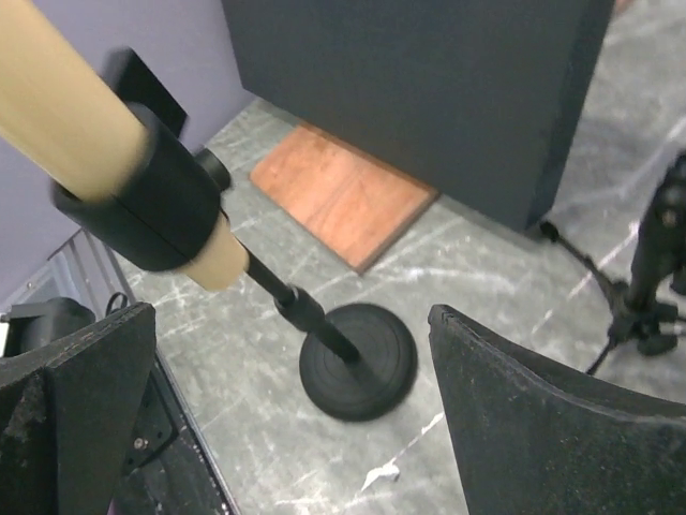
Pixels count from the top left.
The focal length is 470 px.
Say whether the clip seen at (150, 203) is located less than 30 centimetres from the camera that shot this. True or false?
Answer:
True.
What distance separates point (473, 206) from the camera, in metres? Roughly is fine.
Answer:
0.44 metres.
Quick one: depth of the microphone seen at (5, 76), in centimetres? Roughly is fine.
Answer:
11 centimetres.
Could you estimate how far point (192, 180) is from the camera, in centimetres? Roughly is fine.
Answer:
15 centimetres.
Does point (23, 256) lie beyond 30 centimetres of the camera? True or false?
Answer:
True.
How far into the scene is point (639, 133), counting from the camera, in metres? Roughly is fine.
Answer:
0.44 metres.
